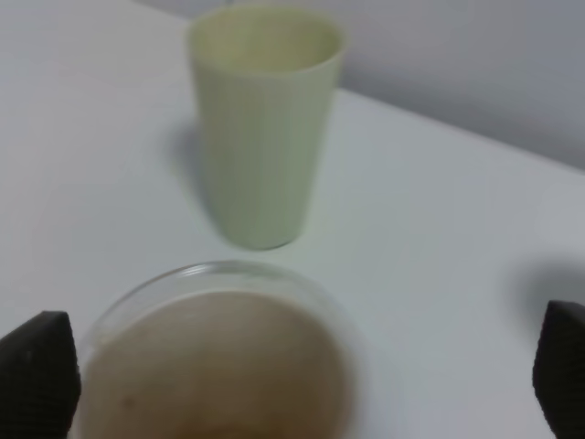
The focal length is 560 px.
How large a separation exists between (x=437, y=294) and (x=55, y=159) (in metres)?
0.255

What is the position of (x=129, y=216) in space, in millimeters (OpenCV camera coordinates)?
(-98, -2, 332)

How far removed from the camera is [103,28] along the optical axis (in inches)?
20.52

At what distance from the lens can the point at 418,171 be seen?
371mm

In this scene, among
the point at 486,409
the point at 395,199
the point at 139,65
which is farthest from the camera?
the point at 139,65

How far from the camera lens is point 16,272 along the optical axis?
293 millimetres

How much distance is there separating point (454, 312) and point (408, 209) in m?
0.077

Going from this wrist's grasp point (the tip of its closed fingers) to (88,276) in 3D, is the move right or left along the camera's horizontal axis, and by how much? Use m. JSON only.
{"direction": "left", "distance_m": 0.111}

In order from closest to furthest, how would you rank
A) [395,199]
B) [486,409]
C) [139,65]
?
[486,409] → [395,199] → [139,65]

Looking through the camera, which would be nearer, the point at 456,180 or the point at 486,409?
the point at 486,409

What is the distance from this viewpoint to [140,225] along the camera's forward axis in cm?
32.7

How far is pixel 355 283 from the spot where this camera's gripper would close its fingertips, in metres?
0.181

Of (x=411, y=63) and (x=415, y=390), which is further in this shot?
(x=411, y=63)

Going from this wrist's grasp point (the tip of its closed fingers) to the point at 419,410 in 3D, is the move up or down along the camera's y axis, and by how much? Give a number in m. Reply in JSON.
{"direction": "down", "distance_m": 0.053}

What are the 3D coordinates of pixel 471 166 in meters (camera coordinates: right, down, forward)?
(0.121, -0.036, 0.383)

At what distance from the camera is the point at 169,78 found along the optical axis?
1.514 ft

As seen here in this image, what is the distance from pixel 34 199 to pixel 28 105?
0.361 feet

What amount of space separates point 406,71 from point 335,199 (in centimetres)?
20.5

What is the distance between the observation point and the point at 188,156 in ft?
1.247

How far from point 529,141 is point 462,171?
5.45 inches

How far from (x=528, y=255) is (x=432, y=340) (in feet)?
0.300

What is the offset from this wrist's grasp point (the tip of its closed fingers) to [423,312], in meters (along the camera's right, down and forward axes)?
(0.064, 0.018, 0.167)

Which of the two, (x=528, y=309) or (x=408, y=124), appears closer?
(x=528, y=309)

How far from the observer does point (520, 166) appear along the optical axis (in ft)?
1.277

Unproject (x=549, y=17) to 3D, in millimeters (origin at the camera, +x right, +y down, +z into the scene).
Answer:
(191, -151, 421)

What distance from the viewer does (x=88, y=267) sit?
11.82 inches

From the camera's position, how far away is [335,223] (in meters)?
0.332
